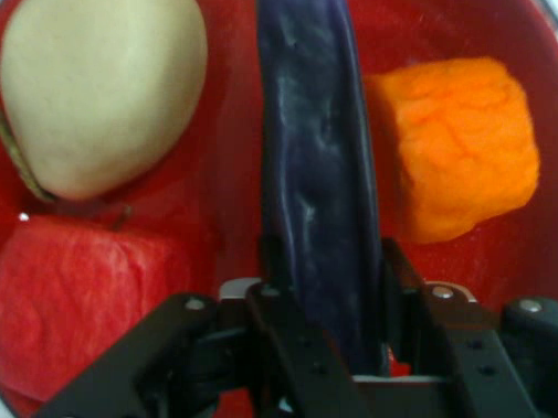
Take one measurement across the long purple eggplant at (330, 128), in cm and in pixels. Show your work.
Real span ≈ 2.6 cm
Endpoints: (264, 135), (367, 125)
Apparent span = √((367 − 264)² + (135 − 125)²) = 103 px
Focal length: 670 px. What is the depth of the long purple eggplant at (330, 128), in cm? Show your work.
Depth = focal length × real span / apparent span = 670 × 2.6 / 103 = 16.9 cm
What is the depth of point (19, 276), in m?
0.227
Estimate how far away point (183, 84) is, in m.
0.243
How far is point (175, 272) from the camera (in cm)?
24.0
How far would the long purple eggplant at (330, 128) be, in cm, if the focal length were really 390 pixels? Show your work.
Depth = focal length × real span / apparent span = 390 × 2.6 / 103 = 9.8 cm
